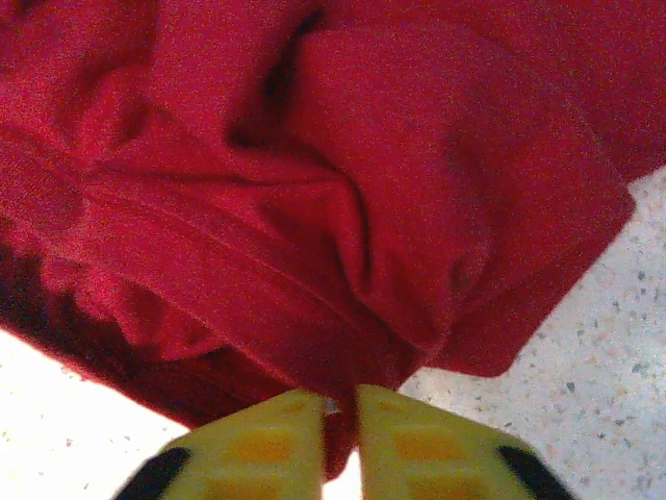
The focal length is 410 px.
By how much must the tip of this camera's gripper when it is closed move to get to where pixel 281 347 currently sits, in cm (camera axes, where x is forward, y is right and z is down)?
(0.4, -1.4, -1.2)

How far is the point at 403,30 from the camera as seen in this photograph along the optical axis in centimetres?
10.4

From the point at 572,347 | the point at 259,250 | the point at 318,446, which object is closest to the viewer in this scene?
the point at 318,446

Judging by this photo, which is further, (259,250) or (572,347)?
(572,347)

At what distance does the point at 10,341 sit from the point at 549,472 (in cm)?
16.8

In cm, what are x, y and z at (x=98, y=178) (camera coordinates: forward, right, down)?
(11.0, -6.4, -2.1)

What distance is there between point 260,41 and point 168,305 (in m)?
0.076

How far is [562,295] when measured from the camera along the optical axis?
4.69 inches

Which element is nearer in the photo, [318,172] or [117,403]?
[318,172]

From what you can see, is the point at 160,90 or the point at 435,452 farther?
the point at 160,90

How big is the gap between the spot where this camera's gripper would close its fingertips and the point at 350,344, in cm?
1.5

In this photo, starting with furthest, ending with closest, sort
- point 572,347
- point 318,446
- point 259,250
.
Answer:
1. point 572,347
2. point 259,250
3. point 318,446

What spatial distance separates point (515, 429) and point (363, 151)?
0.317 ft

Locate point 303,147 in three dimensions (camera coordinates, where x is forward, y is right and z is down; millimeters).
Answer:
(111, -8, -29)

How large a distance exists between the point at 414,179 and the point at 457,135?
1.5 cm

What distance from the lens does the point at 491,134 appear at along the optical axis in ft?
0.345

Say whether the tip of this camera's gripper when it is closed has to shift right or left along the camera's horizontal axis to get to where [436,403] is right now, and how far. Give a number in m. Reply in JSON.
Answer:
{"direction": "right", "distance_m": 0.031}

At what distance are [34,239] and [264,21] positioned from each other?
0.331ft

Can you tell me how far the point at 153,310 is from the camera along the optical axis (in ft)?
0.383

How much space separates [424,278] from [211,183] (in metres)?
0.060

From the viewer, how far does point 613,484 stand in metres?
0.122

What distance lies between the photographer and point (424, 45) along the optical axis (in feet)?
0.339

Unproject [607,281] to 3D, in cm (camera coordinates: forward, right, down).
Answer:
(12.5, 8.4, 0.8)

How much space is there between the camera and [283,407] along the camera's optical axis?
7.9 cm

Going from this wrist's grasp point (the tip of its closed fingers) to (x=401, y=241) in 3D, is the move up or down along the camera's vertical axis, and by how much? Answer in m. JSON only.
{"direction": "up", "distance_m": 0.038}

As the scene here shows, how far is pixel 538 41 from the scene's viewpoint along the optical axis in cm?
11.1

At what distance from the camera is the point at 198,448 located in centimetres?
6.4
